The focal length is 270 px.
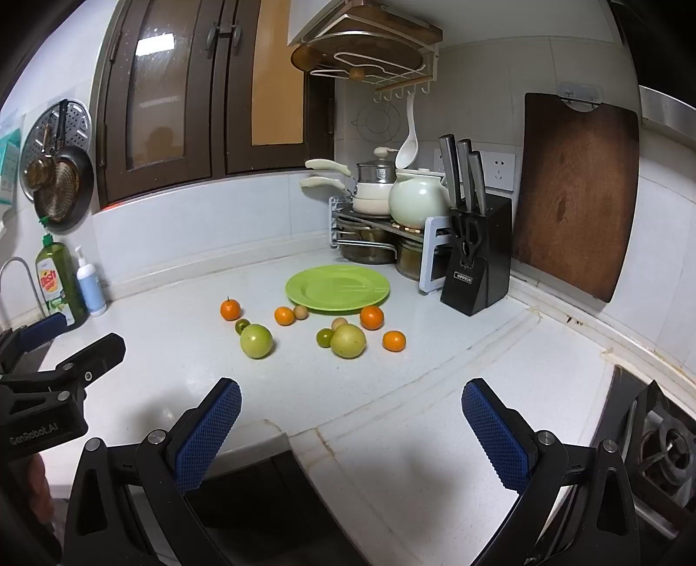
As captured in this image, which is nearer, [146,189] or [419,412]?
[419,412]

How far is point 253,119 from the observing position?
63.0cm

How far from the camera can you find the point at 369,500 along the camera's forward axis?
0.198 m

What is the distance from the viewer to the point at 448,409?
0.976ft

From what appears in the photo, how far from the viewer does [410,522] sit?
0.575 feet

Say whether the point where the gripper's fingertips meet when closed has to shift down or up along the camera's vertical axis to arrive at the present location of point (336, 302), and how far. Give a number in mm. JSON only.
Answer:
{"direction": "up", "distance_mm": 30}

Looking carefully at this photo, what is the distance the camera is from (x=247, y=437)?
0.256 m

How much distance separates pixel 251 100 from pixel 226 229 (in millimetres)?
400

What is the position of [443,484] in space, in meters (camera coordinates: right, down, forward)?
(0.091, 0.183, 0.208)

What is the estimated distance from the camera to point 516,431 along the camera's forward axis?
0.068 m

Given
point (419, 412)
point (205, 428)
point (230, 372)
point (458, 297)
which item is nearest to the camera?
point (205, 428)

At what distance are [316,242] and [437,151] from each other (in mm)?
460

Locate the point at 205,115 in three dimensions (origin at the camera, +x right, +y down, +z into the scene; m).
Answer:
(-0.411, -0.519, 0.541)

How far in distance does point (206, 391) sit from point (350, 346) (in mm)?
213

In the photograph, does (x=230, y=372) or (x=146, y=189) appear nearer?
(x=230, y=372)

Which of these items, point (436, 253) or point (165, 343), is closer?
point (165, 343)

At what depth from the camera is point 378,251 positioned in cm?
70.5

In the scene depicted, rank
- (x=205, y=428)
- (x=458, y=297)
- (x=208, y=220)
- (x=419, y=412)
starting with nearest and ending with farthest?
1. (x=205, y=428)
2. (x=419, y=412)
3. (x=458, y=297)
4. (x=208, y=220)

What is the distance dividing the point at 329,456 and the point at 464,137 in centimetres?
72.6

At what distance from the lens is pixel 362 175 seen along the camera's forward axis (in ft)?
2.216

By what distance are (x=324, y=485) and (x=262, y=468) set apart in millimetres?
87

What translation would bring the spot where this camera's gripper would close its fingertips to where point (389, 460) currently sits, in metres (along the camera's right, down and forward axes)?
(0.037, 0.129, 0.109)

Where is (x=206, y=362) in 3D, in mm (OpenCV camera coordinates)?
(-224, 96, 363)

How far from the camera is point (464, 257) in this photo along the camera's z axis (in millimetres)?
471

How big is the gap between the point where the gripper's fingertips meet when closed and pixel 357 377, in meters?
0.232

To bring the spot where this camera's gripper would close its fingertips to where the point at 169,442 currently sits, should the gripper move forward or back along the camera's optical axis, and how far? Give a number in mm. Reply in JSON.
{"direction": "back", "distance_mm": 69}

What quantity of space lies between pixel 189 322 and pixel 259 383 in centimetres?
23.9
